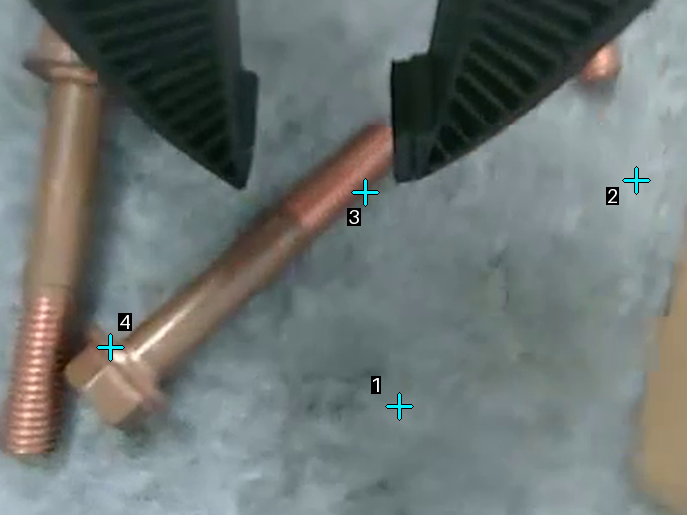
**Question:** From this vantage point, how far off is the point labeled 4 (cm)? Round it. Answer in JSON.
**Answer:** {"value_cm": 12}

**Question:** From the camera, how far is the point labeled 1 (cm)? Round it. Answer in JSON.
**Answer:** {"value_cm": 14}

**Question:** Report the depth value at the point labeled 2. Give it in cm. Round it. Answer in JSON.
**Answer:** {"value_cm": 16}

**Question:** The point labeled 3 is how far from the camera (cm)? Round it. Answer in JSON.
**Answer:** {"value_cm": 14}

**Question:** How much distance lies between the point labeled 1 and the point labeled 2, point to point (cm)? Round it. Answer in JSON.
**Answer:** {"value_cm": 7}

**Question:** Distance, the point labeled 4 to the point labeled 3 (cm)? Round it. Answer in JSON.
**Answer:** {"value_cm": 5}

